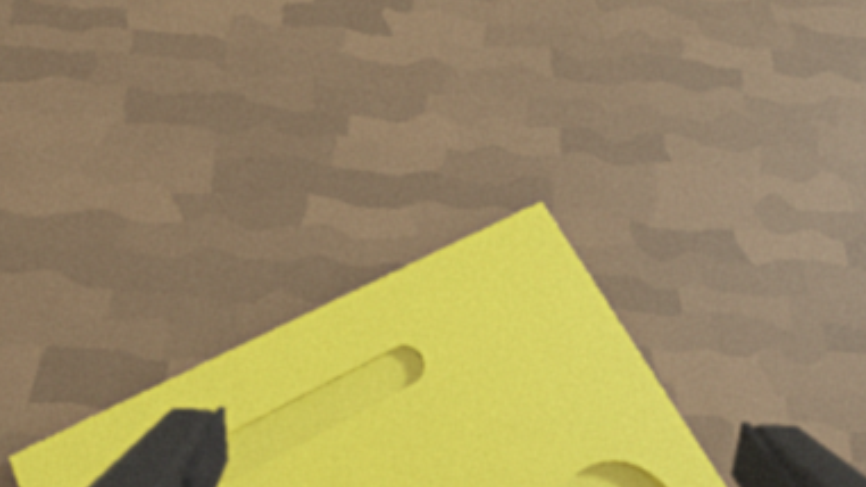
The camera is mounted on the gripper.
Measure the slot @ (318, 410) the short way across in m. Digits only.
0.01
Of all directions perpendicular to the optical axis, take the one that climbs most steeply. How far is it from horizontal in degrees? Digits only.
23
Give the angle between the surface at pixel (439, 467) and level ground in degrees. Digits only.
0
